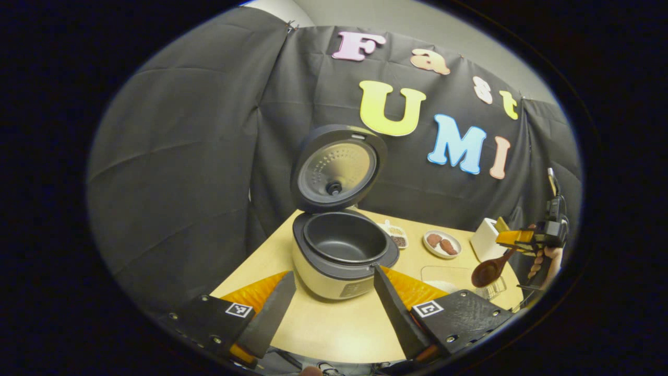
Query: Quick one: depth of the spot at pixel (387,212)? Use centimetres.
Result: 90.8 centimetres, roughly.
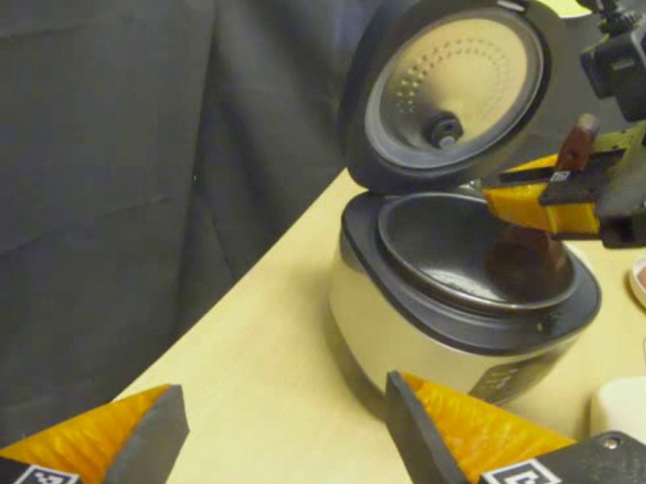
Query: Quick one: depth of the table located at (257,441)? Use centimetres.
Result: 35.5 centimetres, roughly.
